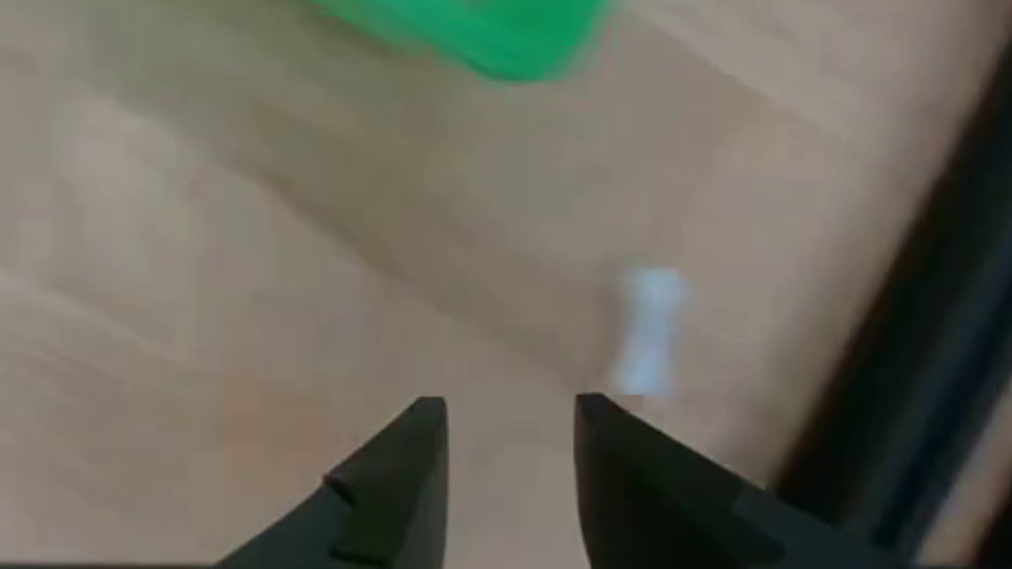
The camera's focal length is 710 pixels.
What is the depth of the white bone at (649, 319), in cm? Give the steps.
Real span ≈ 2.5 cm
Endpoints: (638, 393), (658, 268)
Span in pixels = √((658 - 638)² + (393 - 268)²) = 127 px
Depth = focal length × real span / span in pixels = 710 × 2.5 / 127 = 14.0 cm
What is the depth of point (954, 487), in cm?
13.3
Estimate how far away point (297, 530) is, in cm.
6.4
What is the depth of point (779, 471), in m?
0.14
